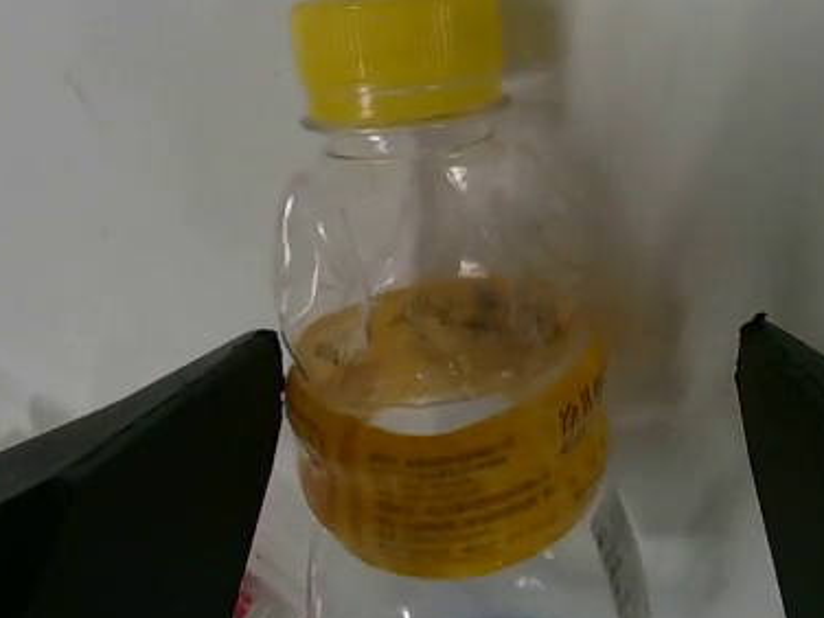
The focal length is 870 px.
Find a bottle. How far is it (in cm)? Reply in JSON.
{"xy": [417, 246], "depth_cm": 15.4}
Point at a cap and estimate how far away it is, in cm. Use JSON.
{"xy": [402, 55], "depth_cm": 12.6}
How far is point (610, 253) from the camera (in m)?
0.163
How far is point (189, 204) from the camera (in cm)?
19.8
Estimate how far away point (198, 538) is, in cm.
11.1
